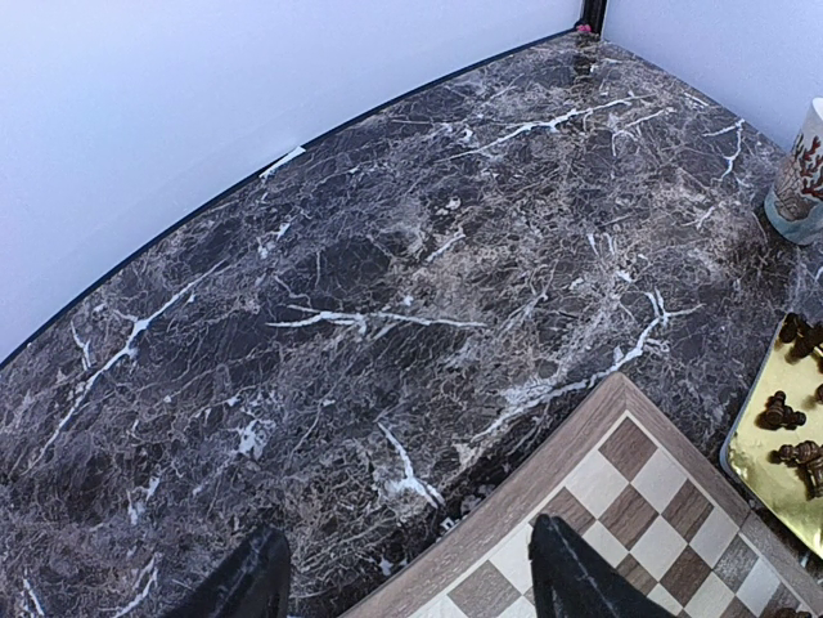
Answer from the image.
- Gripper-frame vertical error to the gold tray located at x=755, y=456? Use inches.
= down by 4.4
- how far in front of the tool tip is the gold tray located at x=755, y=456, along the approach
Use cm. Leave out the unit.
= 11.9
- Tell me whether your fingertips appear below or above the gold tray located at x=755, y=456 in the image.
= below
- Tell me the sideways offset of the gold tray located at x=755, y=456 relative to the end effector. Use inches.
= right by 10.4
